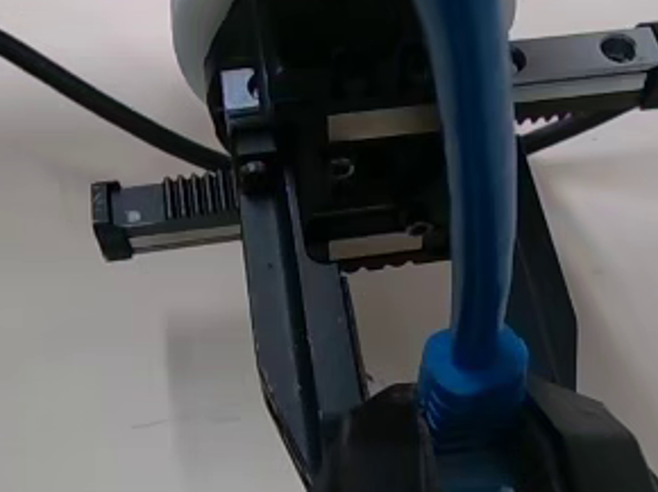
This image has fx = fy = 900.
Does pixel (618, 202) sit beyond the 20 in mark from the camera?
no
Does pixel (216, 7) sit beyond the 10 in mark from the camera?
no
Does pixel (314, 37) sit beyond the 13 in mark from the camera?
no
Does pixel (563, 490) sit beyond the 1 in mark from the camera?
yes
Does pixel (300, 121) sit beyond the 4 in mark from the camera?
yes
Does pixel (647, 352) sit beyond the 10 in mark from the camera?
no
